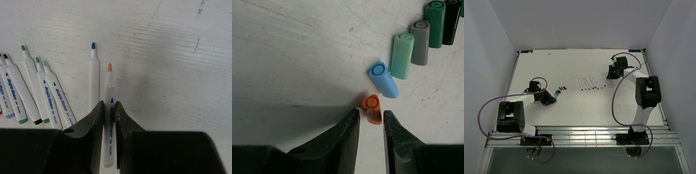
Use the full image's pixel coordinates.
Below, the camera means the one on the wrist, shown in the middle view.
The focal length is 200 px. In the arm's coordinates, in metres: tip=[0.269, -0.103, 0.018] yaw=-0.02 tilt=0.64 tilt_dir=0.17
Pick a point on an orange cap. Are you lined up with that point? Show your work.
Orange cap: at (371, 108)
Going straight down, the gripper lands at: (370, 114)
Error right in the image ~ -0.001 m
Error up in the image ~ 0.009 m
Image right, in the arm's axes = (cos(yaw), sin(yaw)) = (cos(-0.02), sin(-0.02)) = (1.000, -0.020)
Image up, in the arm's axes = (-sin(yaw), cos(yaw)) = (0.020, 1.000)
Move = error right * image right + error up * image up = -0.001 * (1.000, -0.020) + 0.009 * (0.020, 1.000) = (-0.001, 0.009) m
New position = tip + move = (0.269, -0.103) + (-0.001, 0.009) = (0.268, -0.094) m
Distance to move = sqrt((-0.001)**2 + 0.009**2) = 0.009 m
Lined up (within 0.02 m)? 0.009 < 0.02, so yes
